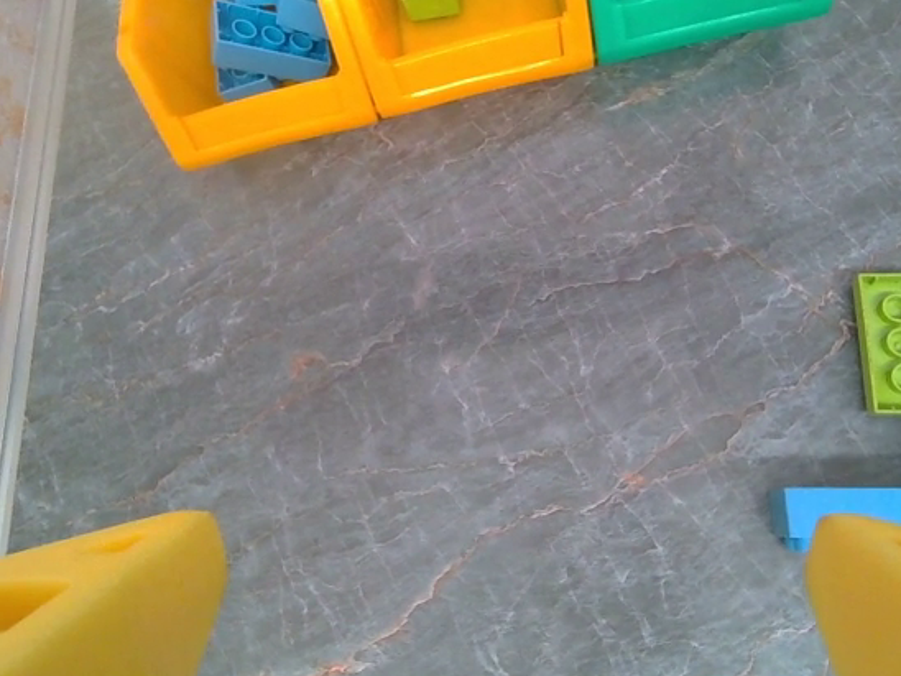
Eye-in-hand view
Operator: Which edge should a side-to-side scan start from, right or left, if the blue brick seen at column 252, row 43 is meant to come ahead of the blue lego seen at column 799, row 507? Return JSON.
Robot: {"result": "left"}
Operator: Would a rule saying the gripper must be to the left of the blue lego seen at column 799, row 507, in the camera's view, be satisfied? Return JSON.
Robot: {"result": "yes"}
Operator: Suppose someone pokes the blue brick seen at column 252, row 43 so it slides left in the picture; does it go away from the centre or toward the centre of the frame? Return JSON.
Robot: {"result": "away from the centre"}
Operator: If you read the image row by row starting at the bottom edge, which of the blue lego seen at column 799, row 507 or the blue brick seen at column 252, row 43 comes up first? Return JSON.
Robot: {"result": "the blue lego"}
